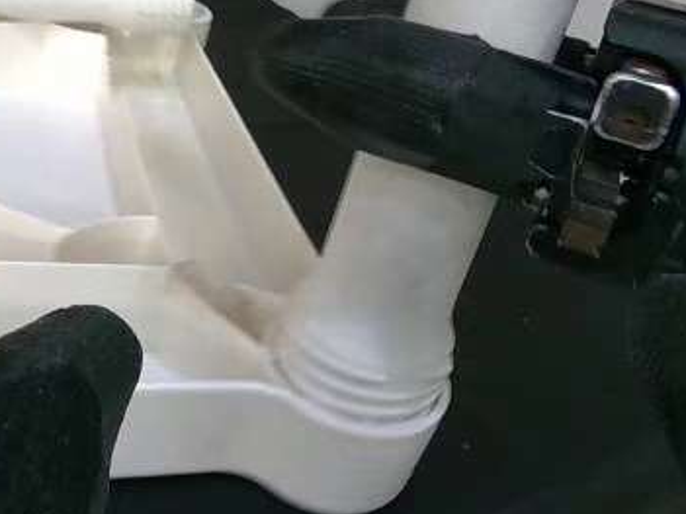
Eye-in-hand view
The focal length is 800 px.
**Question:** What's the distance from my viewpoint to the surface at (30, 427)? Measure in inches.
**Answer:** 2.8

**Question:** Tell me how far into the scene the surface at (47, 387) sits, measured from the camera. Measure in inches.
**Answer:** 3.0

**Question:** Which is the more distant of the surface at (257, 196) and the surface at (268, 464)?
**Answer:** surface at (257, 196)

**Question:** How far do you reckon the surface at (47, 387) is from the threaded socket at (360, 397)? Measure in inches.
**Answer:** 6.6

